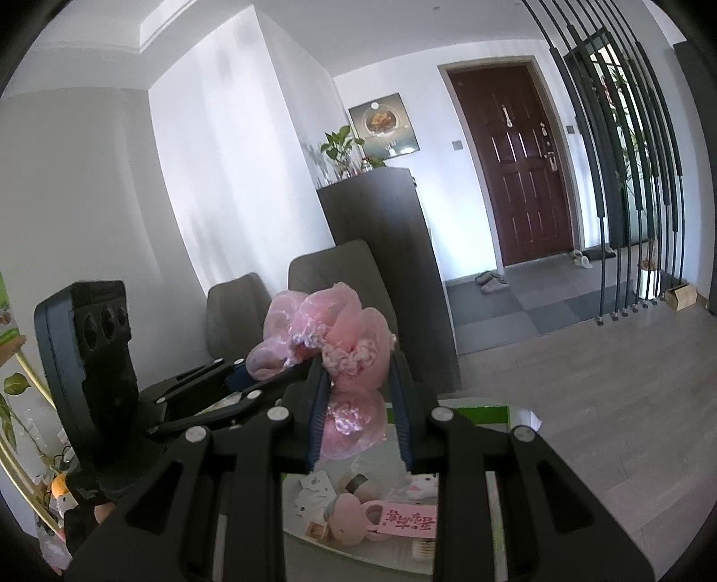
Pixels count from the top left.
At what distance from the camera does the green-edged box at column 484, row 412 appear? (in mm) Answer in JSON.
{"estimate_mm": 282}
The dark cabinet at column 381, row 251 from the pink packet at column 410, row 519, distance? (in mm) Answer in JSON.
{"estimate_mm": 1005}
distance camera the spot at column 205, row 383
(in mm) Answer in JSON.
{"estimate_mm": 141}
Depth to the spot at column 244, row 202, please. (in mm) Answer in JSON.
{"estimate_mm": 1156}
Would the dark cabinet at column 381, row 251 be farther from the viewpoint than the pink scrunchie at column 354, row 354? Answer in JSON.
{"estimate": true}
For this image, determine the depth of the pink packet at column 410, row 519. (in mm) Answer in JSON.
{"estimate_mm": 203}
